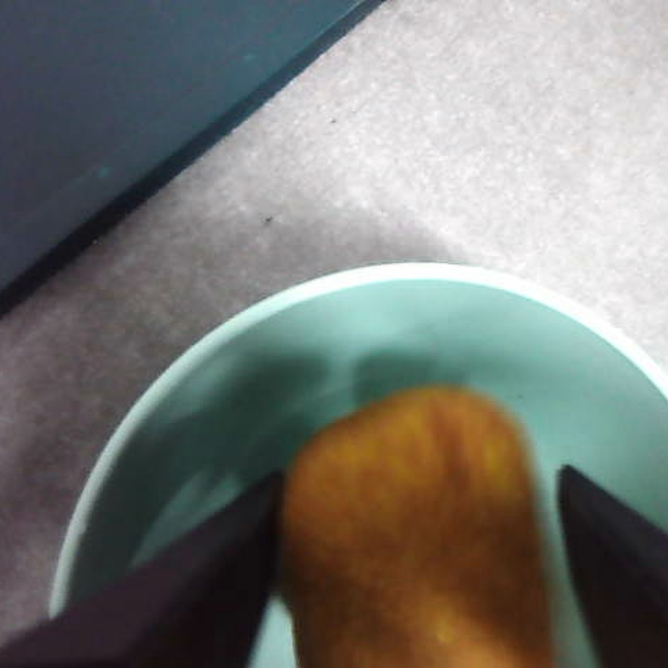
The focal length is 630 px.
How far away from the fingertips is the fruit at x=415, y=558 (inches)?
0.9 in
